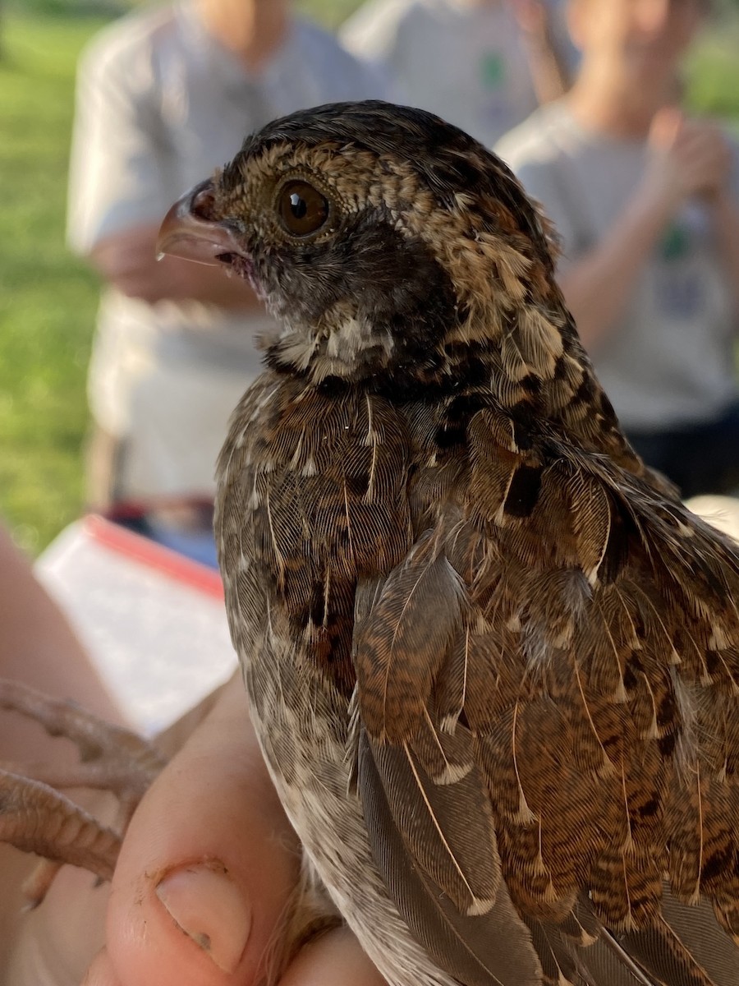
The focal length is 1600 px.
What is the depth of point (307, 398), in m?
1.224
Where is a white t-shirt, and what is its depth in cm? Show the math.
Position in the image: (135, 183)
Edge pixels: (147, 495), (194, 10)
Size in pixels = √((194 - 147)² + (495 - 10)²) = 487 px
Physical size ≈ 65.0 cm
Distance = focal length × physical size / size in pixels = 1600 × 65.0 / 487 = 213.6 cm
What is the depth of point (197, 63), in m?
2.080
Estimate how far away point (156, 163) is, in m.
2.082
